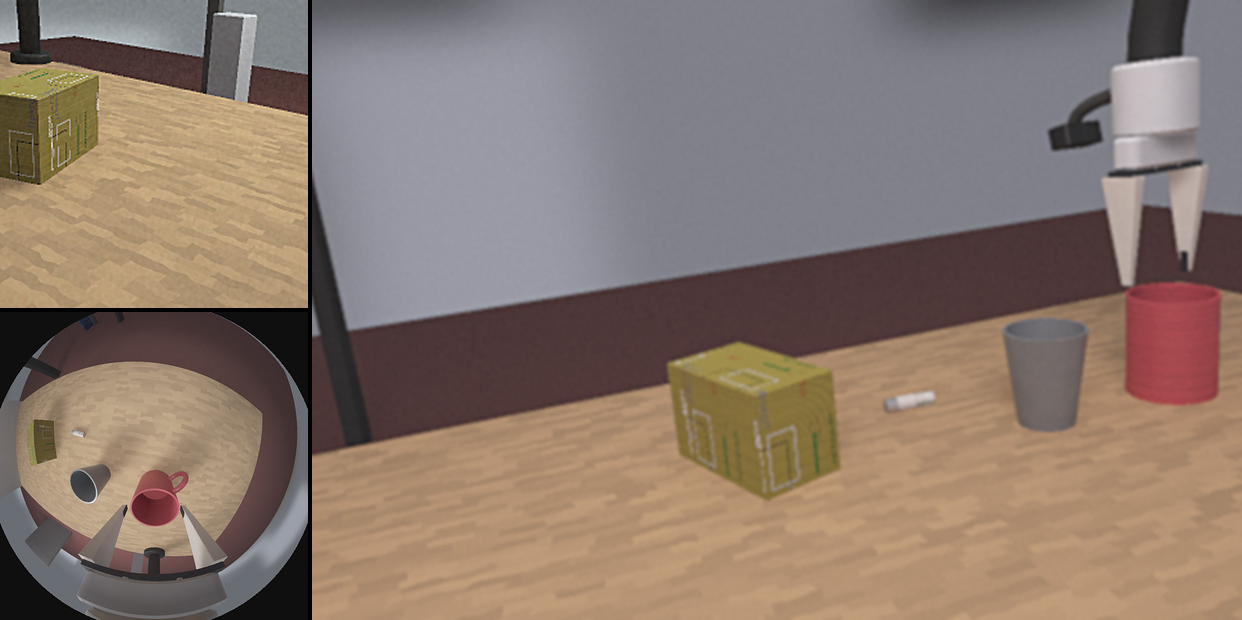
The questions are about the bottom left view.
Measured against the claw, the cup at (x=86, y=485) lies left.
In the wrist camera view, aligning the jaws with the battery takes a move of twenty centimetres to the left and thirteen centimetres up.
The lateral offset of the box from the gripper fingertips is thirty-four centimetres to the left.
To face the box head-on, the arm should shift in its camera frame up.
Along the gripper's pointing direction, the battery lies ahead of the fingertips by nine centimetres.
